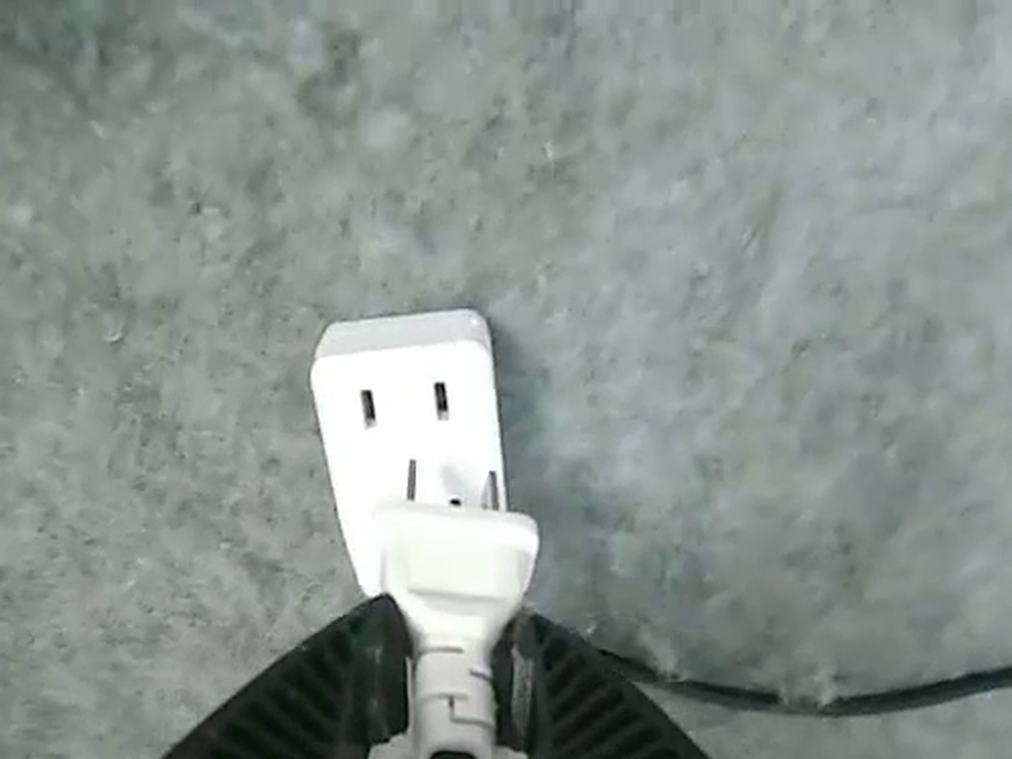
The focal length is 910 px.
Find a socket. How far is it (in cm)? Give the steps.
Location: (404, 396)
Opposite edges: (327, 462), (500, 437)
Span in the image = √((500 - 327)² + (462 - 437)²) = 175 px
Physical span ≈ 3.0 cm
Distance from the camera = focal length × physical span / span in the image = 910 × 3.0 / 175 = 15.6 cm
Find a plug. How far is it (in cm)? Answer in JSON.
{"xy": [453, 559], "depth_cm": 13.2}
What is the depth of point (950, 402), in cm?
17.9
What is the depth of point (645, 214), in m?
0.161
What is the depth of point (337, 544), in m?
0.183
